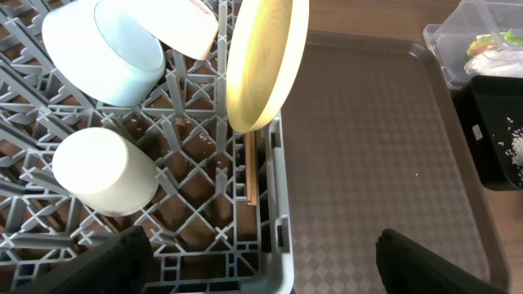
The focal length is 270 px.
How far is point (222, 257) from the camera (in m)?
0.294
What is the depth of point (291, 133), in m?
0.372
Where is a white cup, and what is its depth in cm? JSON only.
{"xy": [104, 170], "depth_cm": 21.6}
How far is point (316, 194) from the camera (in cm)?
34.6
